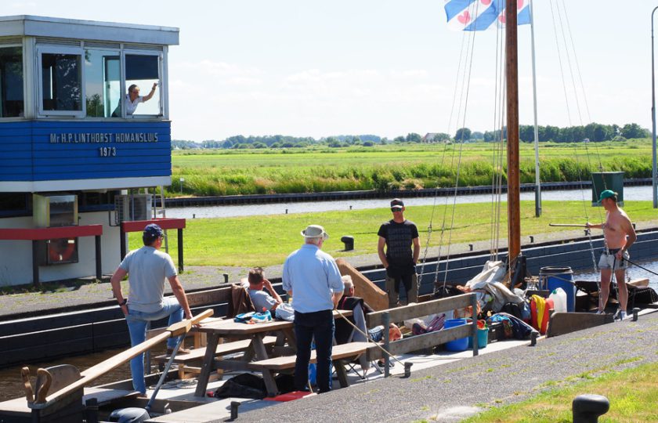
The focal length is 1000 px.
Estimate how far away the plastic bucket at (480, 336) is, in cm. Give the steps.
Edges: (479, 328), (479, 349)
Actual span ≈ 26.7 cm
Span in the image = 349 - 328 = 21 px
Distance = focal length × actual span / span in the image = 1000 × 26.7 / 21 = 1271.4 cm
